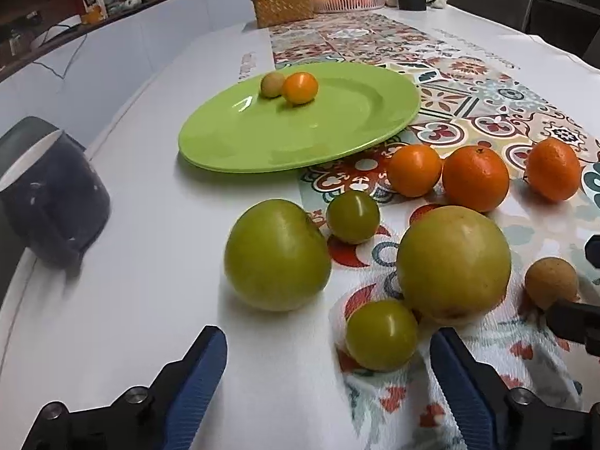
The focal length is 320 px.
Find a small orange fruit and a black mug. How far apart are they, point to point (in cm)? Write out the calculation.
Small orange fruit: at (414, 167), depth ≈ 17.6 cm
Black mug: at (51, 193), depth ≈ 16.7 cm
Difference across the image ≈ 24.7 cm
Depth difference = 17.6 - 16.7 = 0.9 cm
Straight-line distance = √(difference across the image² + depth difference²) = √(24.7² + 0.9²) = 24.7 cm
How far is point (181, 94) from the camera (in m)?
0.42
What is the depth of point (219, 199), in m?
0.22
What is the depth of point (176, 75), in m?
0.53
